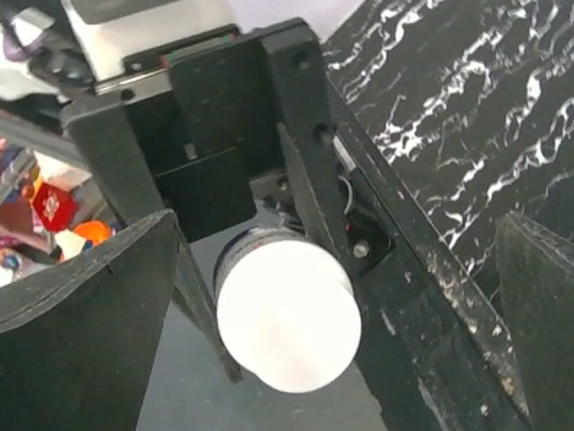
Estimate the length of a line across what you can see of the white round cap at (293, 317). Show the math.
True size ≈ 5.3 cm
Edge pixels: (237, 261), (344, 368)
Size in pixels = √((344 - 237)² + (368 - 261)²) = 151 px
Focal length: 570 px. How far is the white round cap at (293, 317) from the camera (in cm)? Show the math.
Distance = focal length · true size / size in pixels = 570 · 5.3 / 151 = 20.0 cm
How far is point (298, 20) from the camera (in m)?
0.23
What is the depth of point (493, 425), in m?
0.49
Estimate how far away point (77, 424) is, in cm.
9.3
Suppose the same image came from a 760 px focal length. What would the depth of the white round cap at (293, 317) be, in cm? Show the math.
Distance = focal length · true size / size in pixels = 760 · 5.3 / 151 = 26.7 cm
